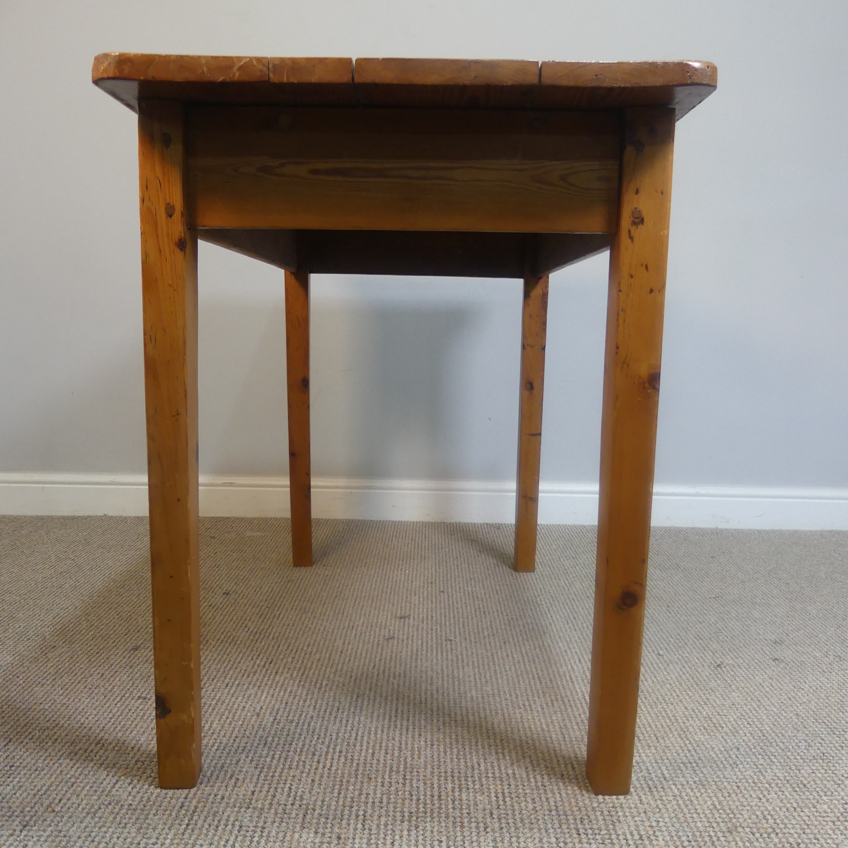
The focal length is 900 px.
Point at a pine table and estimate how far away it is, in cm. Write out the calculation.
Location: (407, 216)
Edge pixels: (387, 58), (595, 791)
Apparent size = sqrt((595 - 387)^2 + (791 - 58)^2) = 762 px
True size: about 83.6 cm
Distance = focal length * true size / apparent size = 900 * 83.6 / 762 = 98.7 cm
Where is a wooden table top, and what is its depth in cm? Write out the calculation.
Location: (405, 82)
Edge pixels: (92, 78), (715, 87)
Apparent size = sqrt((715 - 92)^2 + (87 - 78)^2) = 623 px
True size: about 62.5 cm
Distance = focal length * true size / apparent size = 900 * 62.5 / 623 = 90.3 cm
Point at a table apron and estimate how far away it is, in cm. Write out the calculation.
Location: (404, 168)
Edge pixels: (187, 165), (617, 171)
Apparent size = sqrt((617 - 187)^2 + (171 - 165)^2) = 430 px
True size: about 46.9 cm
Distance = focal length * true size / apparent size = 900 * 46.9 / 430 = 98.2 cm
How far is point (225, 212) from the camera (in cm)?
98.9
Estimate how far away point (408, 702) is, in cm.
121.1
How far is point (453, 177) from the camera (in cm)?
97.9
